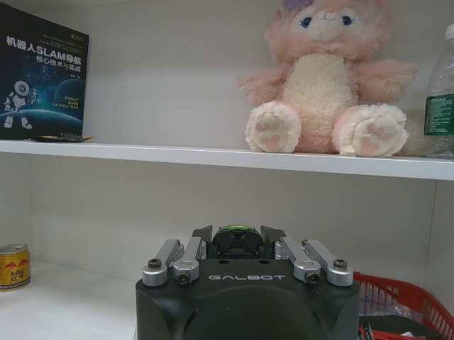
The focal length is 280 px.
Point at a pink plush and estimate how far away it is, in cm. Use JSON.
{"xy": [325, 42], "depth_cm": 40.2}
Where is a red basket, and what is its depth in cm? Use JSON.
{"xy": [407, 294], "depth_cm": 49.1}
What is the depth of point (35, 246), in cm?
79.1
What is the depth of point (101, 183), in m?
0.697
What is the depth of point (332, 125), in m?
0.385
